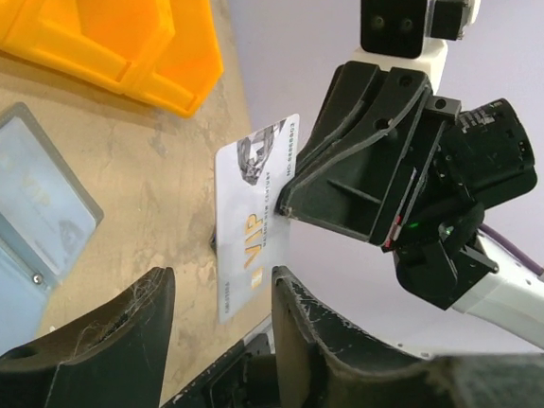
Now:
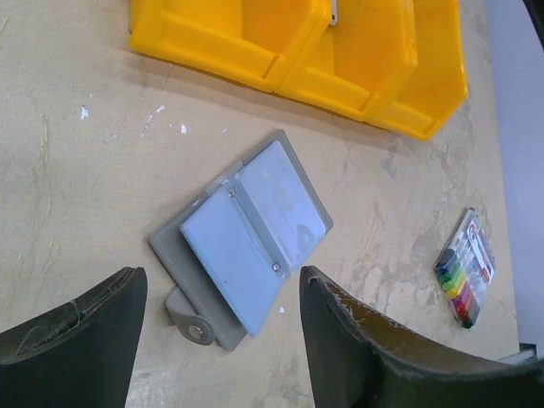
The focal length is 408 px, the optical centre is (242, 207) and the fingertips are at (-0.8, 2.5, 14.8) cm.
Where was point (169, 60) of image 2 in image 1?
out of view
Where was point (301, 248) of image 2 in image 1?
[67, 249]
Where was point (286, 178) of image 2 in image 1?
[36, 165]
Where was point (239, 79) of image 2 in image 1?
out of view
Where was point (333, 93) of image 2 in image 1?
[82, 56]
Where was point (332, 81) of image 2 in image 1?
[79, 42]
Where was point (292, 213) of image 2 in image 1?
[50, 208]
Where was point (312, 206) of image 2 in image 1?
[76, 197]
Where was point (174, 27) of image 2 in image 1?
out of view
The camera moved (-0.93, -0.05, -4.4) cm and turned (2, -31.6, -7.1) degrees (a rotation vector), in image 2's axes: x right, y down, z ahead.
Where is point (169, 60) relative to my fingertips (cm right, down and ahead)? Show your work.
Same point in image 1: out of view, so can't triangulate
Depth by eye: about 27.5 cm
Right of the camera = (x - centre x) * depth / focal length = (169 - 242) * 27.5 / 408 = -4.9 cm
Down from the camera = (y - centre y) * depth / focal length = (60 - 207) * 27.5 / 408 = -9.9 cm
From the fingertips = (right, down, depth) - fingertips = (-4.9, -9.9, 27.5) - (-0.8, 2.5, 14.8) = (-4.1, -12.4, 12.7) cm
Between the fingers? no
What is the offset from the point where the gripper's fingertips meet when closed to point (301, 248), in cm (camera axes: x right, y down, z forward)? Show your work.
Same point in image 1: (67, 249)
Lens distortion: small
Without the rotation = (67, 249) rotated by (-2, 31.6, 7.1) degrees = (297, 253)
Disparity in y = 253 - 248 = 5 px, too small to triangulate
Depth by eye: about 34.0 cm
Right of the camera = (x - centre x) * depth / focal length = (301 - 242) * 34.0 / 408 = 4.9 cm
Down from the camera = (y - centre y) * depth / focal length = (248 - 207) * 34.0 / 408 = 3.4 cm
From the fingertips = (right, down, depth) - fingertips = (4.9, 3.4, 34.0) - (-0.8, 2.5, 14.8) = (5.7, 0.9, 19.2) cm
Between the fingers? no
